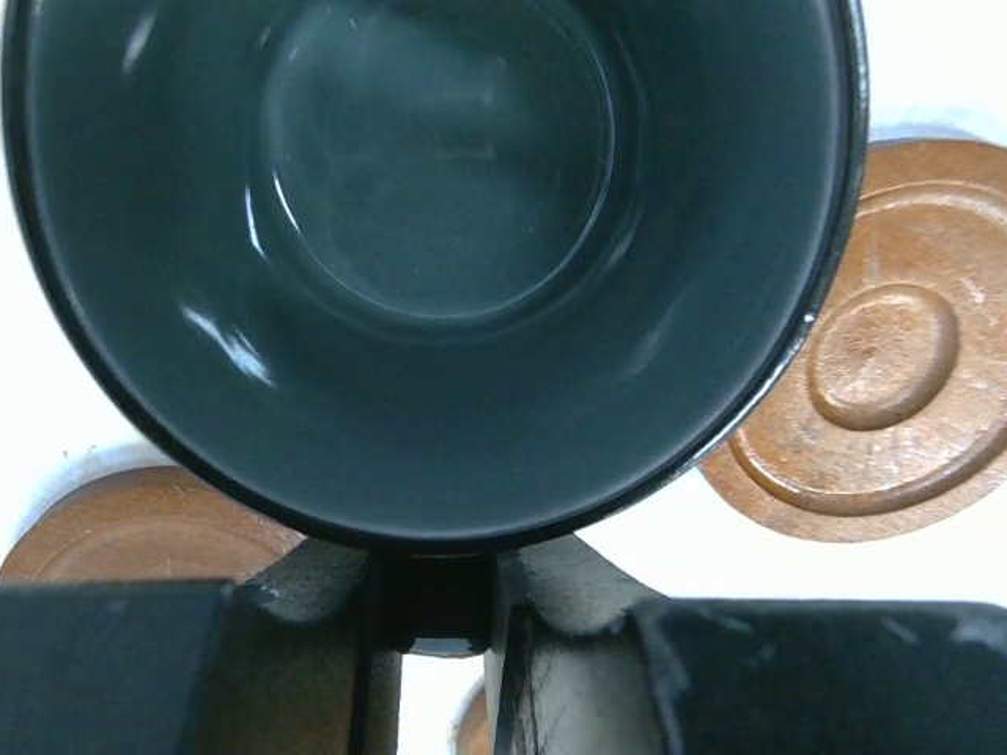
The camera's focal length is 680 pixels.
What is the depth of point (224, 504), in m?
0.18
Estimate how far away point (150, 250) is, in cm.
8.8
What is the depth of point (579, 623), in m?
0.06
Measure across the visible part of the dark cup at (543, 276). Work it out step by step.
Physical span ≈ 8.8 cm
Endpoints: (40, 276), (829, 276)
Span in the image = 829 - 40 = 789 px
